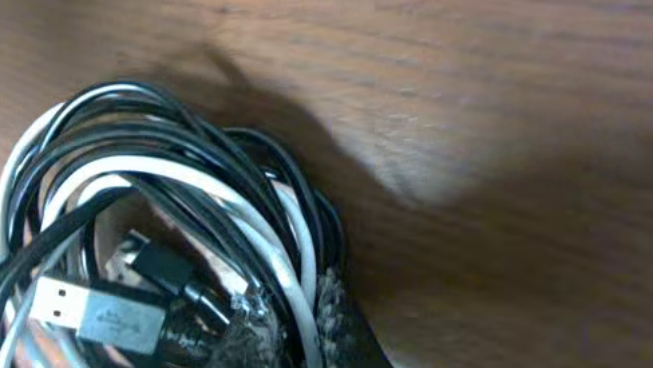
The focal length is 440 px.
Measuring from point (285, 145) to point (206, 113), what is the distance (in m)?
0.026

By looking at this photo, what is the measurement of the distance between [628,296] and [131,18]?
0.453 feet

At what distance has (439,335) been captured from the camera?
0.313ft

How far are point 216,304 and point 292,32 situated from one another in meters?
0.070

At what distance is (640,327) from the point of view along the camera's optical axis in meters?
0.083

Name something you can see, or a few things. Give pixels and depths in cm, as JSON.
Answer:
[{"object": "coil", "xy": [150, 246], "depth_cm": 11.2}, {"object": "silver USB plug", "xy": [97, 313], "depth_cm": 9.8}]

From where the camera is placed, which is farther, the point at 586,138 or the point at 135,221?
the point at 135,221

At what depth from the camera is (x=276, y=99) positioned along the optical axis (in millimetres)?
107

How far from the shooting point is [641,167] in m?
0.082

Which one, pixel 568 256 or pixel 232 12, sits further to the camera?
pixel 232 12

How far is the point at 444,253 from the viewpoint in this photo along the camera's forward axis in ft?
0.309

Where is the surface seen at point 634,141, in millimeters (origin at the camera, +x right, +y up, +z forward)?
(54, 8, 82)

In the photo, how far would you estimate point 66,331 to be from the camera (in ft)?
0.338

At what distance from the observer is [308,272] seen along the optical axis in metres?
0.090

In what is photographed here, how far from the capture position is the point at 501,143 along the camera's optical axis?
90mm

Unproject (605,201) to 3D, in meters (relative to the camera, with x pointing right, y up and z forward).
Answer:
(0.050, -0.003, 0.084)
